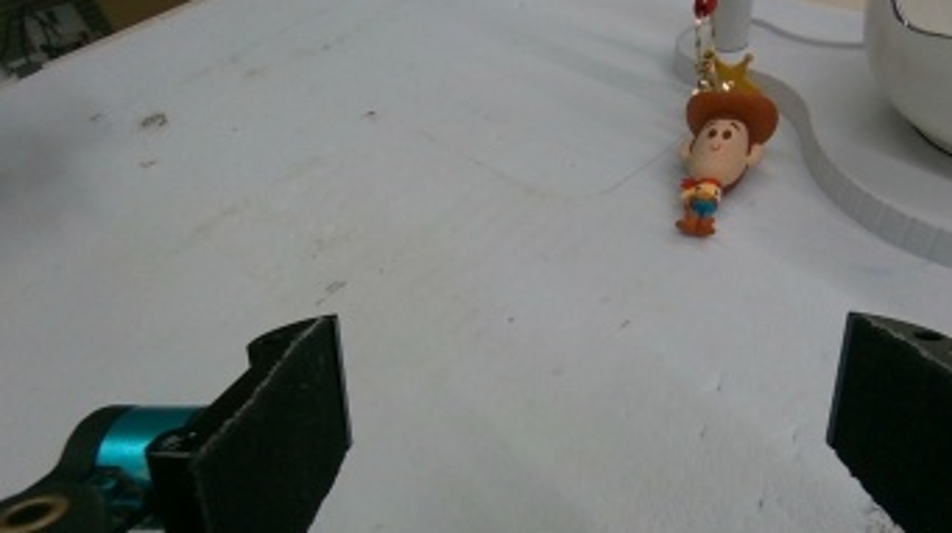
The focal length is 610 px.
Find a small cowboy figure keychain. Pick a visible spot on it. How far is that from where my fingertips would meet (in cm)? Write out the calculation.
Where the fingertips would meet: pixel (572, 358), depth ≈ 11.2 cm
Small cowboy figure keychain: pixel (732, 115), depth ≈ 26.6 cm
Forward = object depth − fingertip depth = 26.6 − 11.2 = 15.4 cm
Right of the fingertips ≈ 8.3 cm
Down from the fingertips ≈ -9.8 cm
Distance = √(forward² + right² + down²) = √(15.4² + 8.3² + (-9.8)²) = 20.1 cm
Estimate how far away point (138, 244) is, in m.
0.308
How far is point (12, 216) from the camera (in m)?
0.344
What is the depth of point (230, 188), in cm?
32.9
